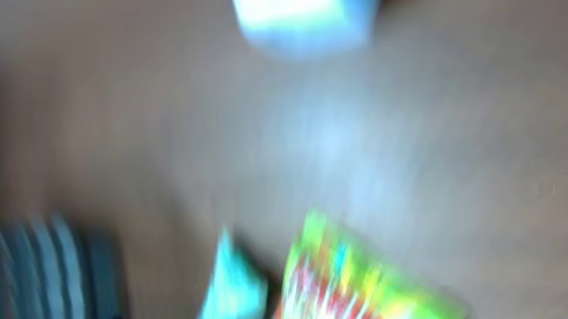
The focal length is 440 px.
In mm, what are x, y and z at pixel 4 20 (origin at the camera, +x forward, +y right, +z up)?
(676, -387, 193)

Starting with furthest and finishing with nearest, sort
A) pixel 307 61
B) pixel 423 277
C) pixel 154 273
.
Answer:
1. pixel 154 273
2. pixel 307 61
3. pixel 423 277

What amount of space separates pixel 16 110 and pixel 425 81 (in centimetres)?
73.6

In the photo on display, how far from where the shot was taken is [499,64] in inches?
10.33

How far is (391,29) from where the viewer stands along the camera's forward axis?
1.034 ft

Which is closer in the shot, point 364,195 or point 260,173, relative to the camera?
point 364,195

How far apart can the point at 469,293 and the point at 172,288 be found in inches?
13.12

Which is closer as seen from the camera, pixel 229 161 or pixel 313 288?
pixel 313 288

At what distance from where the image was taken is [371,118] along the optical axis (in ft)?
1.068

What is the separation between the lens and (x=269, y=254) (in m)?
0.395

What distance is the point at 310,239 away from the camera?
0.361m

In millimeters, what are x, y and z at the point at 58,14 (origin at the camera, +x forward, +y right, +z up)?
(661, -309, 201)

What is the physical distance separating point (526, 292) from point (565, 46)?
14.8 cm

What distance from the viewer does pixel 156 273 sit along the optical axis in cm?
51.6

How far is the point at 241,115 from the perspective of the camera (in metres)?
0.423

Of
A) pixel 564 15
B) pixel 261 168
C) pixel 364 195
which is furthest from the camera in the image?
pixel 261 168

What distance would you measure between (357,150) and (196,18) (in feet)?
0.792

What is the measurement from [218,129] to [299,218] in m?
0.133

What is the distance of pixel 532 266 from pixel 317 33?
0.694ft

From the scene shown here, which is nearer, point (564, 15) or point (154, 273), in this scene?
point (564, 15)

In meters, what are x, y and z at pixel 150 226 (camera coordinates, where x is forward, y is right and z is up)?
(0.524, -0.151, -0.078)

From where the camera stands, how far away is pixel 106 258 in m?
0.577

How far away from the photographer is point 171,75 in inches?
19.67
